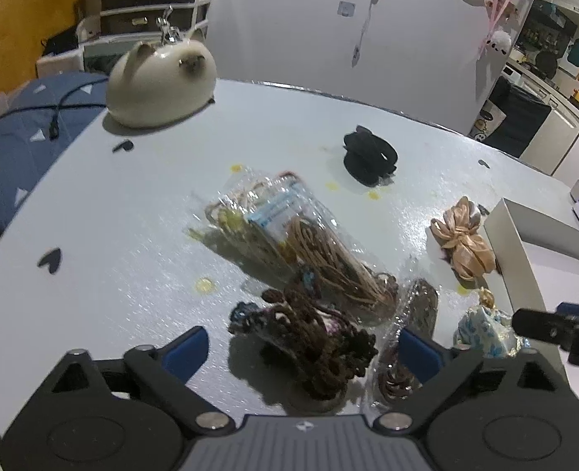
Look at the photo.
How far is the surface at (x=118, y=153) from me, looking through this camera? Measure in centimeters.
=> approx. 33.9 centimeters
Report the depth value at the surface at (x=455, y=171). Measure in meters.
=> approx. 0.452 meters
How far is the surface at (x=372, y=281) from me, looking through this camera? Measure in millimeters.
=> approx. 249 millimeters
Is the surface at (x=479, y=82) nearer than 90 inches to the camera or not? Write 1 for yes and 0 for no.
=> 1
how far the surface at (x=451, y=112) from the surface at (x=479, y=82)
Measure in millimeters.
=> approx. 192 millimeters
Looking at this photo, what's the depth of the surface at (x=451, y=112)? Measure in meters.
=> approx. 1.104 meters
